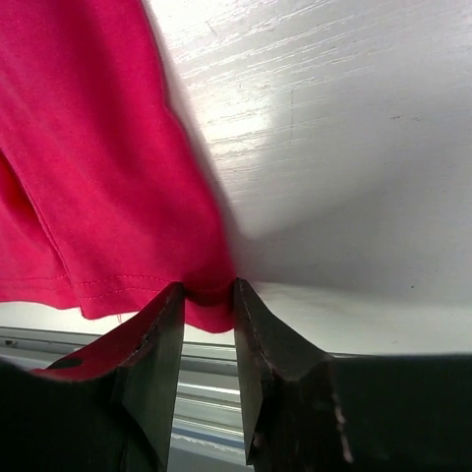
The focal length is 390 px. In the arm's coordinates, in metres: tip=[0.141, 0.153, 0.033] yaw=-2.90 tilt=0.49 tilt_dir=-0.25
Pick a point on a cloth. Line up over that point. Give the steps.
Cloth: at (57, 192)
Going straight down, the gripper lands at: (214, 280)
Offset right in the picture ≈ -0.066 m
Offset up in the picture ≈ 0.028 m
Picture right, in the arm's axes = (cos(yaw), sin(yaw)) = (cos(-2.90), sin(-2.90)) = (-0.971, -0.239)
Picture up, in the arm's axes = (-sin(yaw), cos(yaw)) = (0.239, -0.971)
Move = offset right × picture right + offset up × picture up = -0.066 × (-0.971, -0.239) + 0.028 × (0.239, -0.971) = (0.071, -0.011) m
Target = tip + move = (0.141, 0.153) + (0.071, -0.011) = (0.212, 0.142) m
Distance to move = √(0.071² + (-0.011)²) = 0.072 m
Lined up before moving (within 0.02 m)? 0.072 ≥ 0.02, so no
